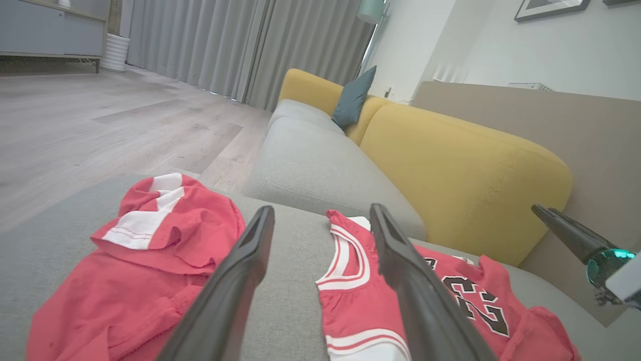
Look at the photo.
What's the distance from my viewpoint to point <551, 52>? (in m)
1.15 meters
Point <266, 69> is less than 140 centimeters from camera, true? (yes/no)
no
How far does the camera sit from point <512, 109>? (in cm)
100 centimeters
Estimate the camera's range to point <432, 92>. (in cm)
161 centimeters
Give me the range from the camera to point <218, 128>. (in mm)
2020 millimeters
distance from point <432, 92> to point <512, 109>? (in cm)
69 centimeters
